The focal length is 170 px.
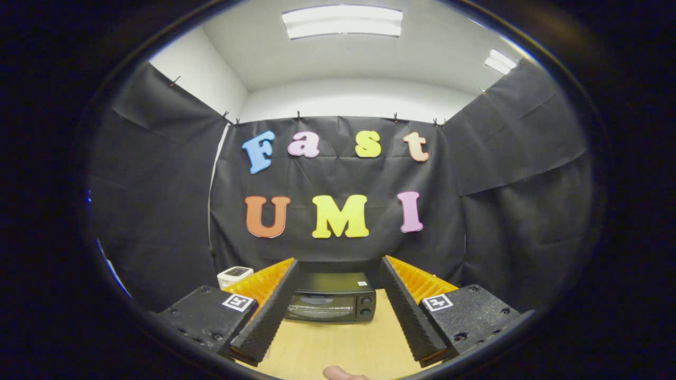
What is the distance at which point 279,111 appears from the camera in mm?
1534

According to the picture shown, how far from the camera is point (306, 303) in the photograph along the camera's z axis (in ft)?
1.458

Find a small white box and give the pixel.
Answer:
[235, 275]

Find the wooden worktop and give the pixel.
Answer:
[338,348]

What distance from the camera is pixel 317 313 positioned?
43.4 centimetres

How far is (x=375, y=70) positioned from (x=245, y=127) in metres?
1.809

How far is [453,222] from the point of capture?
1.018 metres

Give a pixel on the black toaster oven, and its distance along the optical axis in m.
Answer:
(331, 298), 0.456 m

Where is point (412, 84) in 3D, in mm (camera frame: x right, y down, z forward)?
(960, -1721, 1701)

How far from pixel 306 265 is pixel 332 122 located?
1200 mm

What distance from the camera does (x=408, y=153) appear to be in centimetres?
120.1

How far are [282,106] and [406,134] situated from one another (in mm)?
1352

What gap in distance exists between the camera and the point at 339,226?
3.365ft

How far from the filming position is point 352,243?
0.996m

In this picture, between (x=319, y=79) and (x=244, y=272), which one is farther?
(x=319, y=79)

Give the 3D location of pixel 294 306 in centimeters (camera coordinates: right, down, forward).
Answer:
(-16.7, 44.9, 44.1)

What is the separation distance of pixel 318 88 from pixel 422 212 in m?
1.907

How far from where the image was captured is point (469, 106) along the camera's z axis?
0.870m

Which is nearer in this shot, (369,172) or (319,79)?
(369,172)

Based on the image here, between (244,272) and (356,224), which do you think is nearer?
(244,272)
